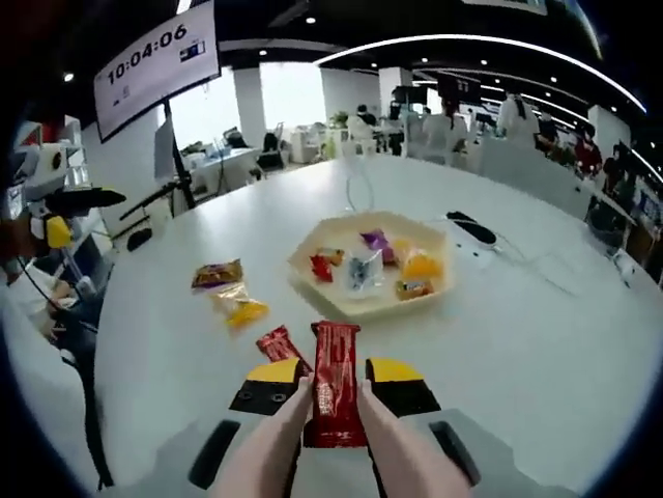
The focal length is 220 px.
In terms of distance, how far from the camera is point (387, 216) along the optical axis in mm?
352

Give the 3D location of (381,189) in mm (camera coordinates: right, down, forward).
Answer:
(122, -179, 555)

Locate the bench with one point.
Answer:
[539,341]

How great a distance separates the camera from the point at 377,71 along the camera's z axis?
15.661 feet

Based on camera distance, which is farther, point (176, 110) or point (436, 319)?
point (176, 110)

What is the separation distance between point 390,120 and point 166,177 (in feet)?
14.587

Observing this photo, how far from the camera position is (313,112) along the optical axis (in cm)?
468.1

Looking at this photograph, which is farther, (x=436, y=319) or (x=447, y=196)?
(x=447, y=196)

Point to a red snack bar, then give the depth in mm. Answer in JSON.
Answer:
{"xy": [335, 382], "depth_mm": 108}

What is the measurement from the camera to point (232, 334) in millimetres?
218

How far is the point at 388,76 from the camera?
178.70 inches

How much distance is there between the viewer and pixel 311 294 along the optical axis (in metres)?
0.265

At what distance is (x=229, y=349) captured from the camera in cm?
20.2

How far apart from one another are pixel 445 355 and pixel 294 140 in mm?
4951

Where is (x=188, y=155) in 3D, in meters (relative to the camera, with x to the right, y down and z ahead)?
(-1.669, -1.152, 1.869)

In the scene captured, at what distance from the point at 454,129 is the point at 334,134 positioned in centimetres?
257.0

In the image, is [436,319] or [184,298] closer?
[436,319]

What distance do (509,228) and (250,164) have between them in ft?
7.964

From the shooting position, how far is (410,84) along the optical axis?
467.1 cm
